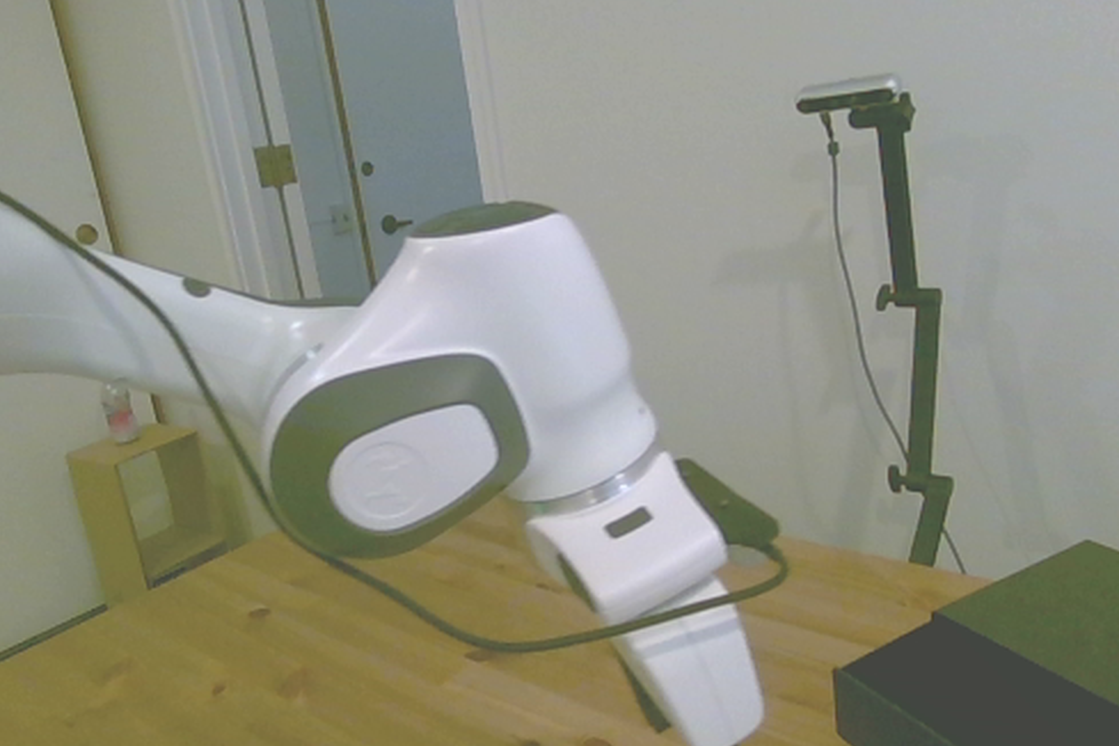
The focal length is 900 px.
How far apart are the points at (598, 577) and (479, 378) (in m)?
0.10
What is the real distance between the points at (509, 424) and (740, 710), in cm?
16.4
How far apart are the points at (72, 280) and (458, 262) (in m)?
0.18
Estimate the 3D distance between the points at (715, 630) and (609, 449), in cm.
9.2
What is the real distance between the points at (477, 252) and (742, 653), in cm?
21.0
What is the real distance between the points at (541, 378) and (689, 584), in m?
0.11
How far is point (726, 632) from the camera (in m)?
0.39
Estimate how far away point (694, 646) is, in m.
0.39
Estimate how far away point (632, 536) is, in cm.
40.2
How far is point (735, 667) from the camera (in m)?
0.39
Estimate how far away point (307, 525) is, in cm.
37.7
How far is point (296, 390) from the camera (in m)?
0.38
